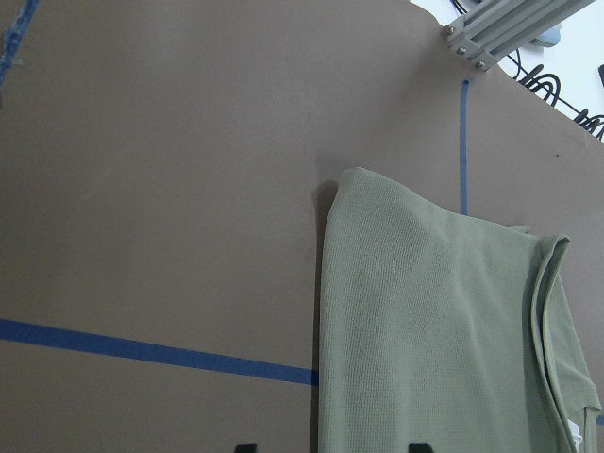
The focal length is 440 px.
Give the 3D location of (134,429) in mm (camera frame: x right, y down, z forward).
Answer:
(-93, 111, 243)

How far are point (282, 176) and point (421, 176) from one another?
0.158 m

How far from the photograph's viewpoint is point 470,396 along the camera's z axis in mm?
378

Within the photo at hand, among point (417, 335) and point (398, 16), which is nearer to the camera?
point (417, 335)

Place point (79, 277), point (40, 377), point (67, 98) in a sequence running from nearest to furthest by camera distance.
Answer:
point (40, 377) → point (79, 277) → point (67, 98)

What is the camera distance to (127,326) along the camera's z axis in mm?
254

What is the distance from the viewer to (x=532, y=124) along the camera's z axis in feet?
1.859

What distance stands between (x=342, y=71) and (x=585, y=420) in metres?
0.440

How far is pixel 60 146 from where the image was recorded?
0.849ft

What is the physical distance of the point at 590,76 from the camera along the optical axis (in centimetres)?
96.2

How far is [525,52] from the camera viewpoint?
2.698 ft

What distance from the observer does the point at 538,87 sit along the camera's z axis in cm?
69.2

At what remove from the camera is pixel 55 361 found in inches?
9.09

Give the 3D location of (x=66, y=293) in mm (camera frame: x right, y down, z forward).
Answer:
(-130, 36, 242)

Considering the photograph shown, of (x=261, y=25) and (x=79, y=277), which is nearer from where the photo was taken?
(x=79, y=277)

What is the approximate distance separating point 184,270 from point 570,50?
3.320ft

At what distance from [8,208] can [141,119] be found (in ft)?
0.315

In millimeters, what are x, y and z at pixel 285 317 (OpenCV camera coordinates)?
(-12, 63, 310)

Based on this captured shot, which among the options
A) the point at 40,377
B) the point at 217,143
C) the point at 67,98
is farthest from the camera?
the point at 217,143

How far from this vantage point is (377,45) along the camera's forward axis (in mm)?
439

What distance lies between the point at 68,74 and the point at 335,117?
20.8 cm

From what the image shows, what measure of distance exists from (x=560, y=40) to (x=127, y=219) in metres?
1.004

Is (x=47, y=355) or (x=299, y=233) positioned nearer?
(x=47, y=355)
